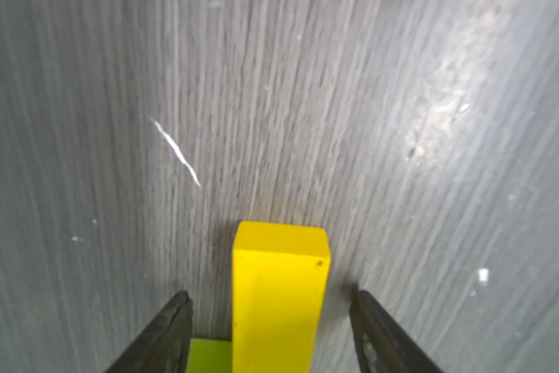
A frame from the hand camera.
How far must I translate sideways so my jaws align with the small yellow painted block at (279, 309), in cm? Leave out the unit. Count left as positive.
=> -0.4
How much must you move, and which ways, to put your fingers on the flat lime green painted block at (210, 364), in cm? Leave out the unit. Count left and down and forward as positive.
=> +2.4, +2.6, -0.6
depth of the small yellow painted block at (279, 309)
Give it in cm. Leave out the unit.
=> 8.1
